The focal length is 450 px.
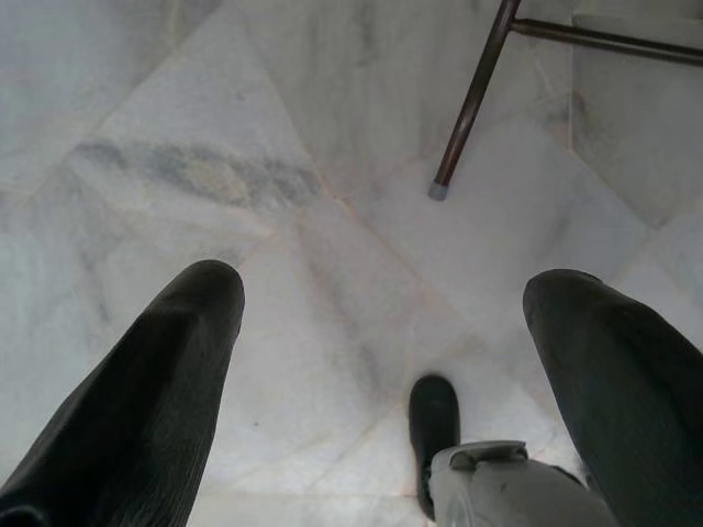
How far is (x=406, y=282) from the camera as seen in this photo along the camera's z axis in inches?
25.29

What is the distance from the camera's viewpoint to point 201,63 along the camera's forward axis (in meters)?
0.688

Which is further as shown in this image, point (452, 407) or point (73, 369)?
point (73, 369)

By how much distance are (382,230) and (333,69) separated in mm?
256

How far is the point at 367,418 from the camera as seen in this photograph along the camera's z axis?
2.072 feet

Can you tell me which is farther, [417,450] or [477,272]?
[477,272]

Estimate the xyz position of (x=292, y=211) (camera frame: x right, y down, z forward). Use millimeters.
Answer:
(-92, -78, 662)

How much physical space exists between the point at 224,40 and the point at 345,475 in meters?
0.673

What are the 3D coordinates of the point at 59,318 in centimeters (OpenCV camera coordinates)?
(-44.9, 8.3, 67.8)

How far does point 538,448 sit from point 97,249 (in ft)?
2.320

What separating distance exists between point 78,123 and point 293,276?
1.378 ft

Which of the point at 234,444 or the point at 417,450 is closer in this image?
the point at 417,450

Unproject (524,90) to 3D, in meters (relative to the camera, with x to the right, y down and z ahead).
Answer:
(0.250, -0.256, 0.657)

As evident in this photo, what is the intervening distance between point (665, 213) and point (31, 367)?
96.3 cm

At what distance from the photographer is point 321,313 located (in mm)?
647

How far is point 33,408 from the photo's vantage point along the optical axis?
2.213ft

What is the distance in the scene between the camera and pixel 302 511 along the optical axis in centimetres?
62.9

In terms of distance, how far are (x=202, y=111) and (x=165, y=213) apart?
0.166 meters

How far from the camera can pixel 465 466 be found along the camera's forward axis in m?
0.346

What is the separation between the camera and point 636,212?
25.09 inches

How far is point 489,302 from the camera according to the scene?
634 mm
